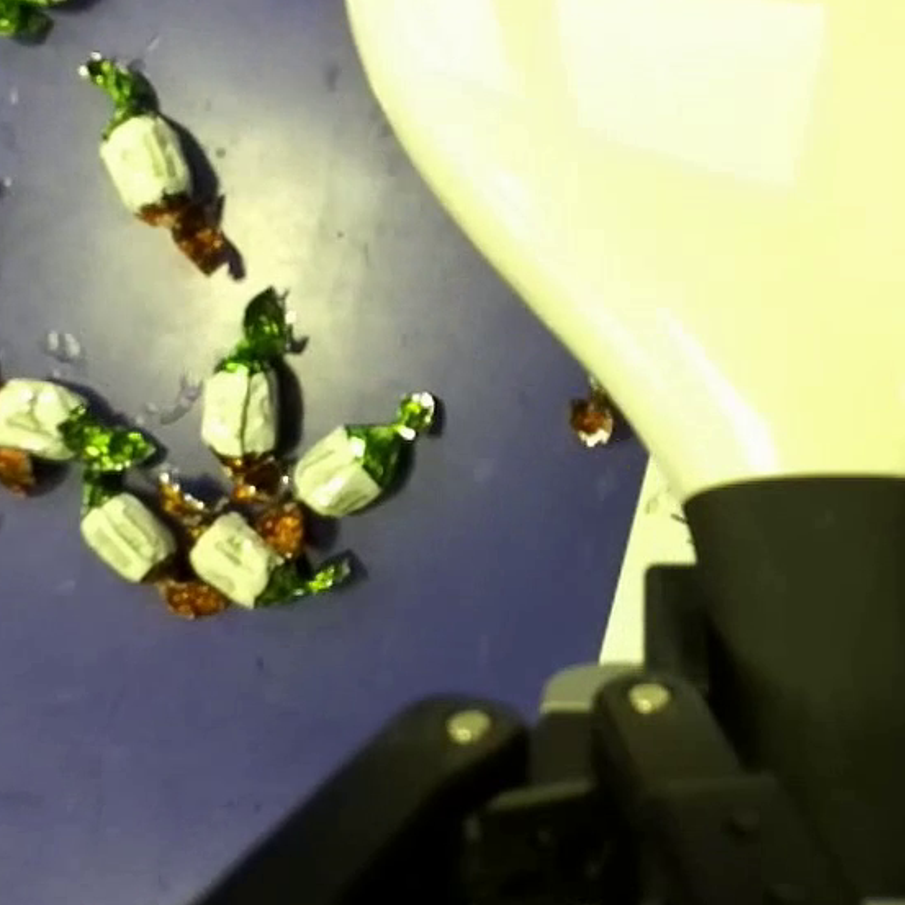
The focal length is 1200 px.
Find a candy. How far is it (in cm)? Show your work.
Position in the image: (349, 468)
Edge pixels: (305, 502), (434, 405)
Span in pixels = sqrt((434 - 305)^2 + (502 - 405)^2) = 161 px
Real span ≈ 4.4 cm
Depth = focal length * real span / span in pixels = 1200 * 4.4 / 161 = 32.8 cm
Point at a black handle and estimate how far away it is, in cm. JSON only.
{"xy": [828, 550], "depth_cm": 14.1}
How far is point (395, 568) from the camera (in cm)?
33.8
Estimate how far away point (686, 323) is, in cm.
14.6
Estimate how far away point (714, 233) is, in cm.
14.5
